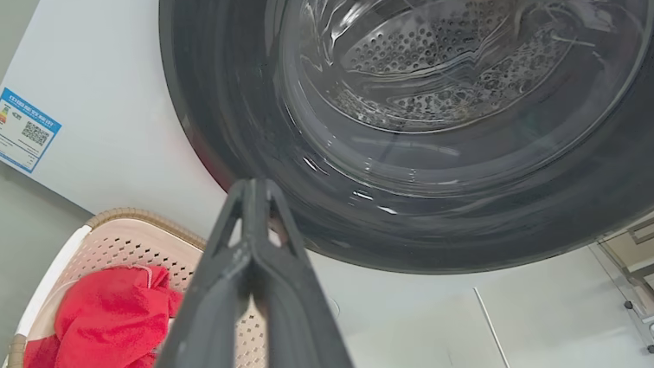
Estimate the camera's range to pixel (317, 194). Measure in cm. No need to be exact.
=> Around 47 centimeters
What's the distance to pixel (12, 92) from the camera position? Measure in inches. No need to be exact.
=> Around 16 inches
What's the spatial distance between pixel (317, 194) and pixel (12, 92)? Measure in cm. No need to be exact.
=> Around 35 centimeters
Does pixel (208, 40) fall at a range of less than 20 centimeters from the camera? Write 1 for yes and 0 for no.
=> 0
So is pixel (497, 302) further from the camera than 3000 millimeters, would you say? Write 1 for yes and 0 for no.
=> 0
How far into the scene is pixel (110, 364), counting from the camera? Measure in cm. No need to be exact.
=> Around 41 centimeters
